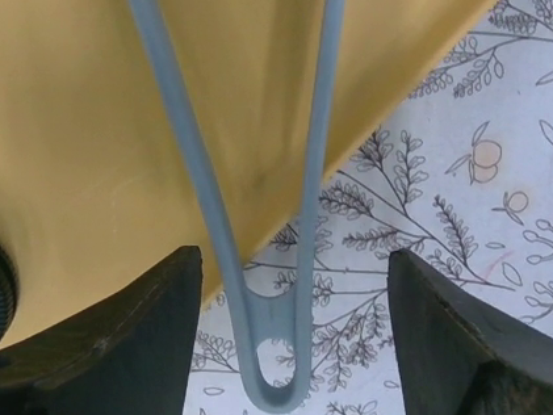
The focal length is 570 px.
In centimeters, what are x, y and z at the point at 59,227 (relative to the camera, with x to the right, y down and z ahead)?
(-6.2, 0.6, 16.4)

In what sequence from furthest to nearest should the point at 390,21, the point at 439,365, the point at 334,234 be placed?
the point at 334,234 > the point at 390,21 > the point at 439,365

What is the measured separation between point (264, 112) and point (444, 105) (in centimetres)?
5.3

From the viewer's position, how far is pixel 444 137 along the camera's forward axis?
0.554 ft

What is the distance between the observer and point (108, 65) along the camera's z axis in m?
0.15

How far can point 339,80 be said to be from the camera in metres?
0.16

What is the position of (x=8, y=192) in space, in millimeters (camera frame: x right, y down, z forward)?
(-74, -4, 159)

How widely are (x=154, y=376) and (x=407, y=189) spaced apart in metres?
0.10

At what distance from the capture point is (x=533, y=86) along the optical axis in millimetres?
166

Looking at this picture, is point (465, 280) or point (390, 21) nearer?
point (390, 21)

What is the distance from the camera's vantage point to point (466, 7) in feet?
0.51

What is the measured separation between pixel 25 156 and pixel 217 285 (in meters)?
0.07

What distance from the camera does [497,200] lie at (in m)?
0.18

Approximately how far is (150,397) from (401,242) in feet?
0.34

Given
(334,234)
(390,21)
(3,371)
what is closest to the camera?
(3,371)

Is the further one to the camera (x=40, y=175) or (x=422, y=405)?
(x=40, y=175)

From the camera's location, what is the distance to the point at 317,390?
19.5 cm

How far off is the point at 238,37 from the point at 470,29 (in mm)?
66

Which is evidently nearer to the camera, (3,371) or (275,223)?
(3,371)

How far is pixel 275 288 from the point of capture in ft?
0.59

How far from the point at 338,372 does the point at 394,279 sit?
68 millimetres

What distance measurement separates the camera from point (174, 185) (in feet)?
0.54

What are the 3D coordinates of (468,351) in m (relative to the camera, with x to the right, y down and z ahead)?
(0.027, 0.020, 0.080)
